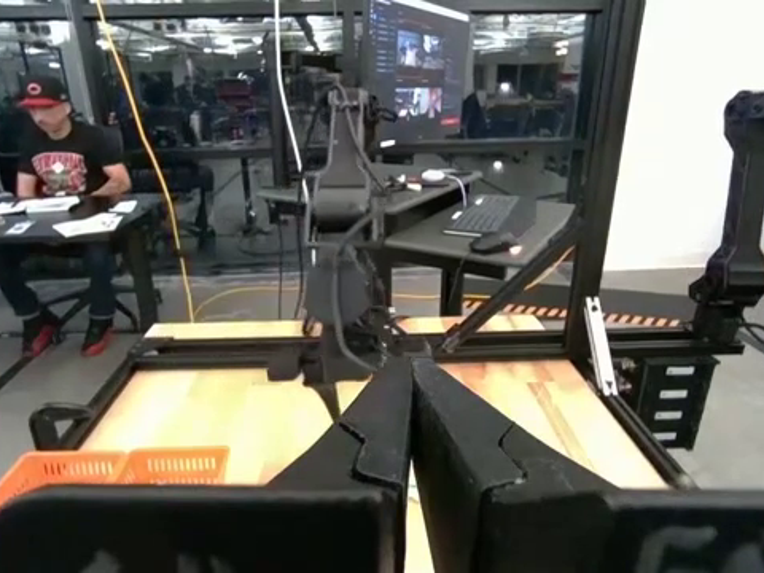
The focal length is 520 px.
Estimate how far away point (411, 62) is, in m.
1.299
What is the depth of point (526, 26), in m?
3.241
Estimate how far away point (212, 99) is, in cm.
326.0
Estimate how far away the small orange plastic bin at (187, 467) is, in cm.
57.6
